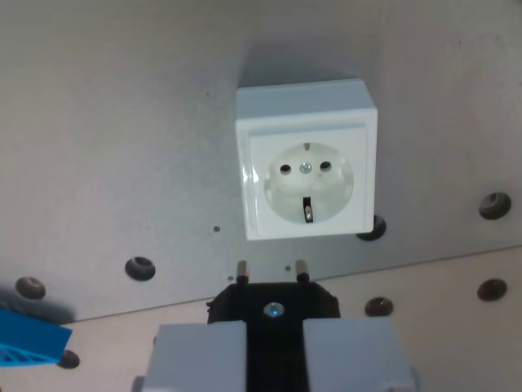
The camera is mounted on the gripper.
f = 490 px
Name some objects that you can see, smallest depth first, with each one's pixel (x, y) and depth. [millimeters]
1. white power socket: [307, 152], 226 mm
2. blue plastic part: [24, 340], 294 mm

